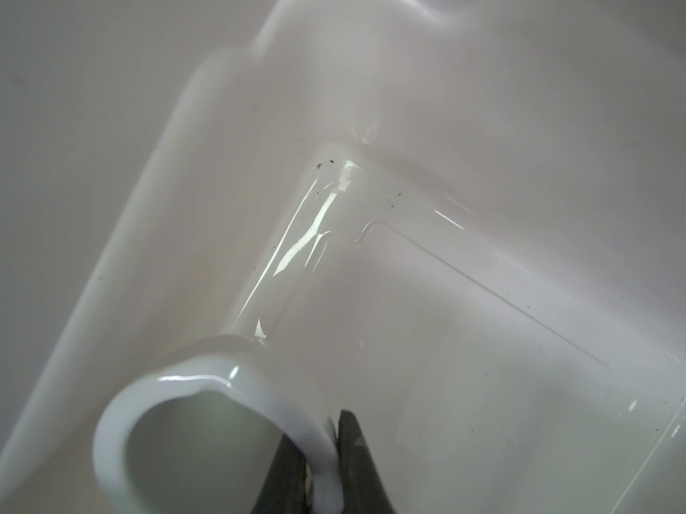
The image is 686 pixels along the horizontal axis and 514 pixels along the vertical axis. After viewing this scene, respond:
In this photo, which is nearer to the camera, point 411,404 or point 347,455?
point 347,455

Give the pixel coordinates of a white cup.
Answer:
(184, 378)

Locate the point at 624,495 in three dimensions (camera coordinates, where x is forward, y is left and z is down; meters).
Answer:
(0.199, -0.177, 0.141)

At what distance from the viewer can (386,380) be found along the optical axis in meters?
0.185

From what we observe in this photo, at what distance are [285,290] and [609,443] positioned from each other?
22.2 centimetres

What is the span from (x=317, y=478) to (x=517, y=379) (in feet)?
0.533

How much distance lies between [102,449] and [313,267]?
121 millimetres

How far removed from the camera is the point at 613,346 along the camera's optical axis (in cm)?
19.0

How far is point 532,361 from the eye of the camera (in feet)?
0.620

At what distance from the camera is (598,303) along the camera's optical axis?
0.187m

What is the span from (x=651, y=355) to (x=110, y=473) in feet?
0.900

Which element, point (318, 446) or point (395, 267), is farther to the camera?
point (395, 267)

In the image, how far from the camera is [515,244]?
0.182 meters

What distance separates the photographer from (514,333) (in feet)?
0.613

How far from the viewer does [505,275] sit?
18.2 cm

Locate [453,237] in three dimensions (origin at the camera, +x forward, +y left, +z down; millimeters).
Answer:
(179, -64, -10)

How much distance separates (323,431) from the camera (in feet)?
0.248
